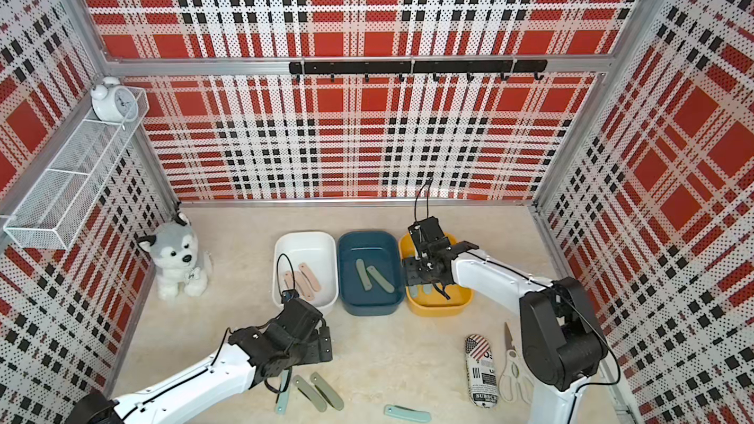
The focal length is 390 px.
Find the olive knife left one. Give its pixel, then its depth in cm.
(317, 400), 85.2 cm
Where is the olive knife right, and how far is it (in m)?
(389, 286), 1.030 m
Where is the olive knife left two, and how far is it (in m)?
(337, 403), 0.845 m
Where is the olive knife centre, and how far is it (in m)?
(360, 265), 1.076 m
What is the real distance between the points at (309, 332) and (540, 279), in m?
0.376
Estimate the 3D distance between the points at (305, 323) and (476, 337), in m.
0.465
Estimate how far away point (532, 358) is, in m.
0.543
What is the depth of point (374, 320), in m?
0.996
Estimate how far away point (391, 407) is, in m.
0.840
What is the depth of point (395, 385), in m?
0.872
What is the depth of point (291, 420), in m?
0.832
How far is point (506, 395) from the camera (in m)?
0.852
